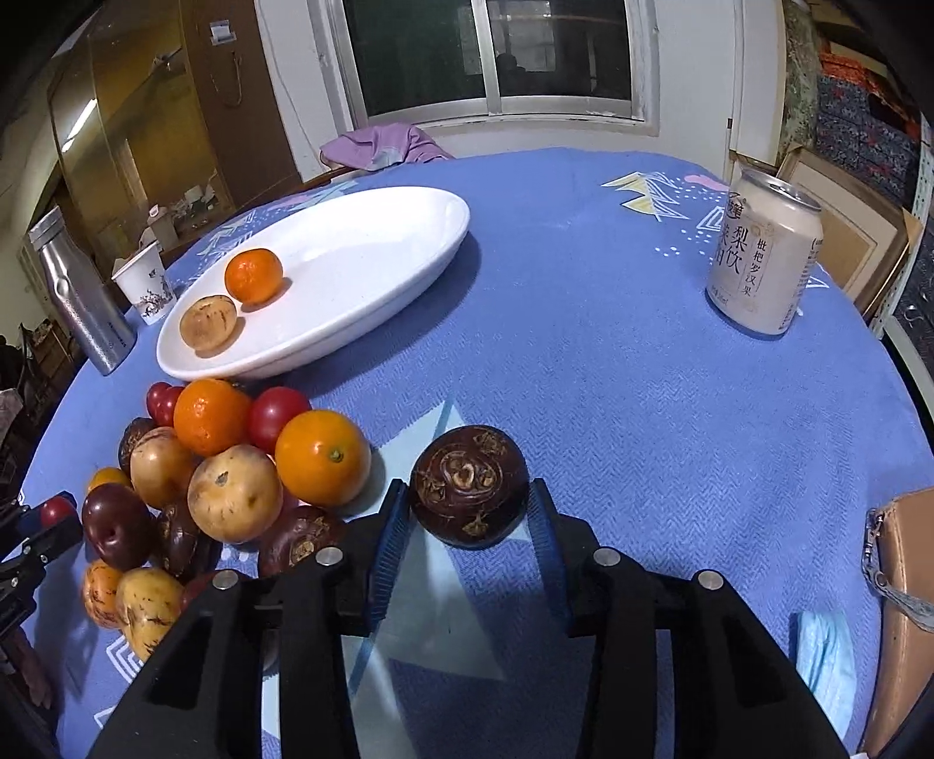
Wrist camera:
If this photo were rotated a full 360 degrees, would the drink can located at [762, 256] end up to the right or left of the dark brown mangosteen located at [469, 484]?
right
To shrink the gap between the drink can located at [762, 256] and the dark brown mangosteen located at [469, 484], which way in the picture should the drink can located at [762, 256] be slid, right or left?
left
